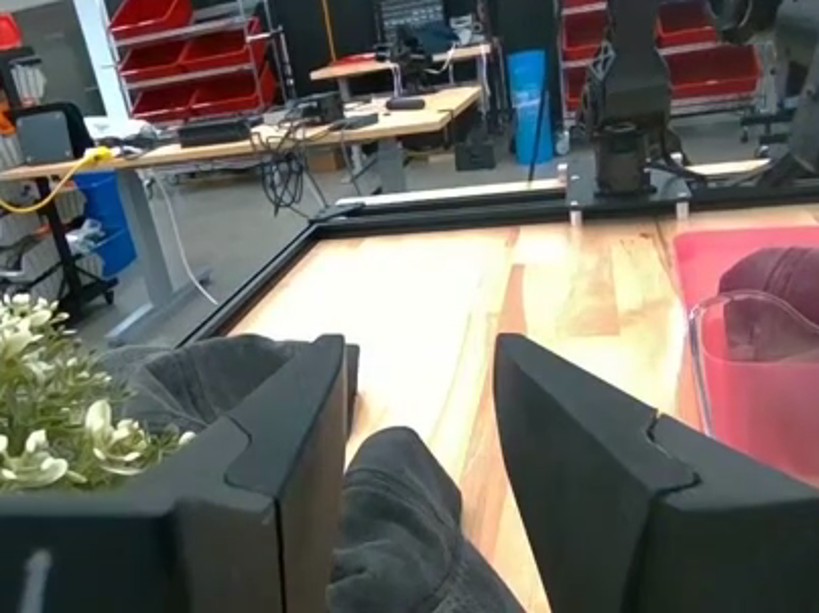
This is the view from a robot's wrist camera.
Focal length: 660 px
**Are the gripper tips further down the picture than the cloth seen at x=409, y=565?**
no

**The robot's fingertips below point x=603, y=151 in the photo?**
yes

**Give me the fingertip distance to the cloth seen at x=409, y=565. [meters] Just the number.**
0.193

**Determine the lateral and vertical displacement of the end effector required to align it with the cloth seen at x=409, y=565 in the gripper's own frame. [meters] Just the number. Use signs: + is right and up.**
(0.008, -0.157)

